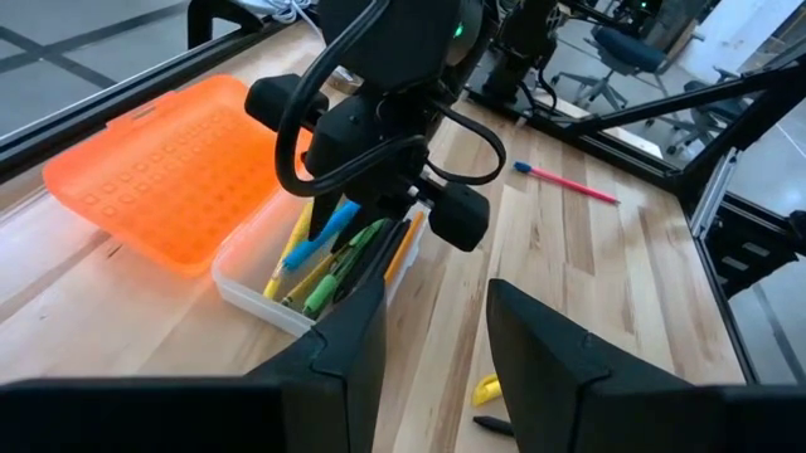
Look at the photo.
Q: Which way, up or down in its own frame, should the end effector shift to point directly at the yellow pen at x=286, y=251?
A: down
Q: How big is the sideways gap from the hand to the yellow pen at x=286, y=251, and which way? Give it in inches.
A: 4.5 inches left
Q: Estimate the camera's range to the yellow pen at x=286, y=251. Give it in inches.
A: about 14.0 inches
